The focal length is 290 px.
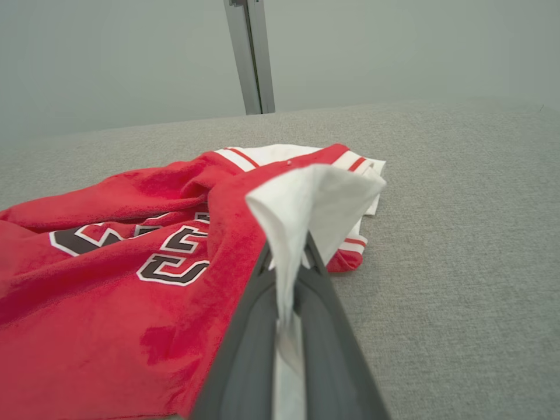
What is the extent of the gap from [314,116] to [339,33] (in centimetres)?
32.0

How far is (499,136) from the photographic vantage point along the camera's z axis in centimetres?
30.3

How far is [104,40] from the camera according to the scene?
599 mm

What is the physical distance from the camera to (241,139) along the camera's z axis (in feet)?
1.132

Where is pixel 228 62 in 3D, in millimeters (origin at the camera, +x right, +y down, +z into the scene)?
(-112, -325, 628)

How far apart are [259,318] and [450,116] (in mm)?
373

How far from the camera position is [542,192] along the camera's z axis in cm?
23.3

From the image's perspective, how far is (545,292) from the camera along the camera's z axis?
0.562ft

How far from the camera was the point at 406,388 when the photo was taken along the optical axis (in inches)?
5.76

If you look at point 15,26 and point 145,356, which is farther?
point 15,26

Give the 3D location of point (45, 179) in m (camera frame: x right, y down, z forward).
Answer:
(-0.265, -0.034, 0.319)

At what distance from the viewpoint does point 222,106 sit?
69.7 centimetres

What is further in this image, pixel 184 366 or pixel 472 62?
pixel 472 62

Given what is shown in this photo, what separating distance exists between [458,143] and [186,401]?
12.70 inches

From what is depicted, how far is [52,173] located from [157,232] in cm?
22.7

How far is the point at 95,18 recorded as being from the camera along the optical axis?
571 millimetres

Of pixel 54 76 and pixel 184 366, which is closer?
pixel 184 366
